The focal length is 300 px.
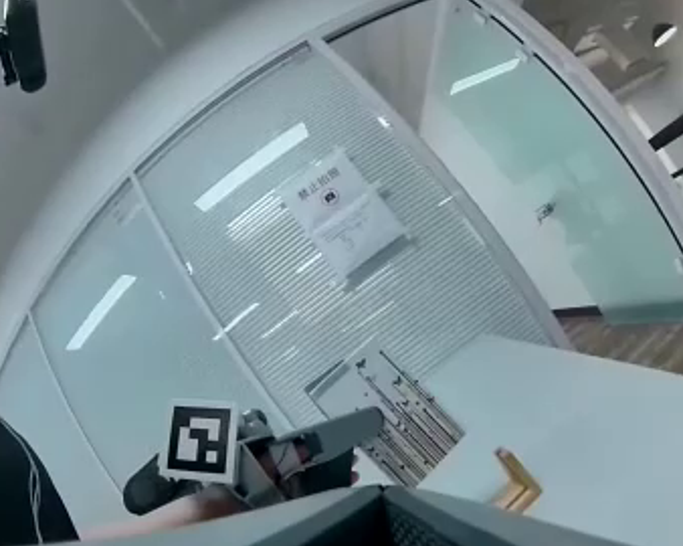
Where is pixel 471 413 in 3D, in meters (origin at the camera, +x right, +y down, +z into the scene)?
(0.260, 0.278, 0.530)

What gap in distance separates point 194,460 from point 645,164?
2.003 metres

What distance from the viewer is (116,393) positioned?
1338 mm

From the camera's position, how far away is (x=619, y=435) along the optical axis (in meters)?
0.211

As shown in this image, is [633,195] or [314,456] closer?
[314,456]

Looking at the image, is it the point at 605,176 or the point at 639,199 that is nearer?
the point at 639,199

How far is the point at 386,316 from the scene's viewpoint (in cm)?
118.4

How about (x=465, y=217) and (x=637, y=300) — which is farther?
(x=637, y=300)

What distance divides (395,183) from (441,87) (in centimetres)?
159.3

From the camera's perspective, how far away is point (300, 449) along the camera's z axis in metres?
0.232

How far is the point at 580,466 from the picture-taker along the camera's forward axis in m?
0.217

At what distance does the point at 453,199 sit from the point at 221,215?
1.009 meters

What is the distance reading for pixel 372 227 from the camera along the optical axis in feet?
4.098

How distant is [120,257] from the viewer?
145.7cm

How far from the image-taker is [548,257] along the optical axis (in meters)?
2.176

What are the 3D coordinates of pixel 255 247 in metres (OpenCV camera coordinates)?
(-0.367, -0.112, 1.329)

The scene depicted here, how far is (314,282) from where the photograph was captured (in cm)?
125.8

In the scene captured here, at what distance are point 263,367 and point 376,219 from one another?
767 mm

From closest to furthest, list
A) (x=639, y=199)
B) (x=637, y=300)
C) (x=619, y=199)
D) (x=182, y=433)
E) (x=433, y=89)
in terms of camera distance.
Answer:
(x=182, y=433), (x=639, y=199), (x=619, y=199), (x=637, y=300), (x=433, y=89)

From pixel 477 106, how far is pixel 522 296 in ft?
5.350

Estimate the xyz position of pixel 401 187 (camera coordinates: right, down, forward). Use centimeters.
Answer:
(24.1, -36.4, 127.1)

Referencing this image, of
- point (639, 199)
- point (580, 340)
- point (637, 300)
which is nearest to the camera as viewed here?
point (639, 199)

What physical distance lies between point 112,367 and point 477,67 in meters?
2.767
